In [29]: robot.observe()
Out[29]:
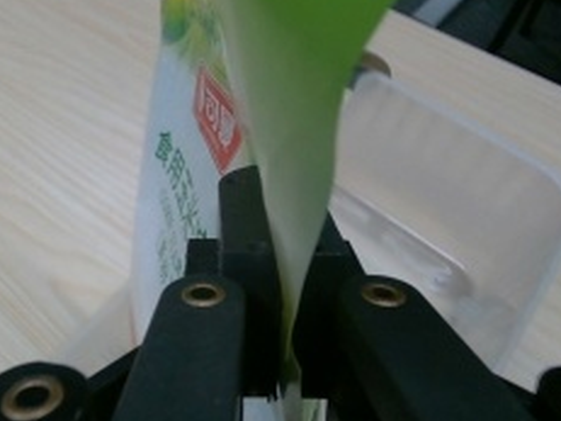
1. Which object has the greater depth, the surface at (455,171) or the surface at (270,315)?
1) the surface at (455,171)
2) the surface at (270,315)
1
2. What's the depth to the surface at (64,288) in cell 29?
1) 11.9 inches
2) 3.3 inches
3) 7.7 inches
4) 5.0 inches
1
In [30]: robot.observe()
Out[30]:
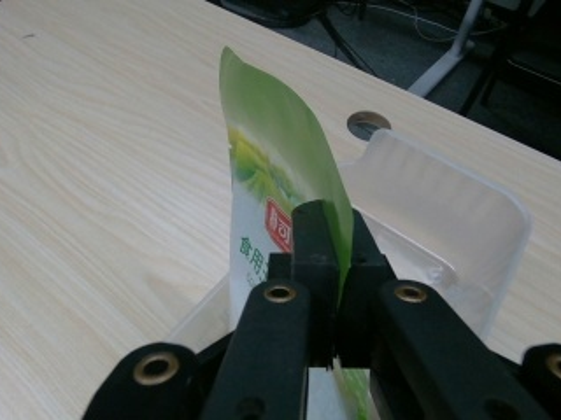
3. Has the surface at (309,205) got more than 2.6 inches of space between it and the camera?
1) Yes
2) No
1
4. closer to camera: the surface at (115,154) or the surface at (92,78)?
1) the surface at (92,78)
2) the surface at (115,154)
2
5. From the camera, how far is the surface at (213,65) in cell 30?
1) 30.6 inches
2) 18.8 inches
2
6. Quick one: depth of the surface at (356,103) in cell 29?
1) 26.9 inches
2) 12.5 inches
2
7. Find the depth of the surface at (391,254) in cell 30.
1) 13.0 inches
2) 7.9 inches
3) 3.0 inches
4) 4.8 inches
1
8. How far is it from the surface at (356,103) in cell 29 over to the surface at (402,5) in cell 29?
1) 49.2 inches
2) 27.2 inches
1
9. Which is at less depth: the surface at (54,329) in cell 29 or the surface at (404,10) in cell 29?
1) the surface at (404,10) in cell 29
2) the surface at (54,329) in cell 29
2
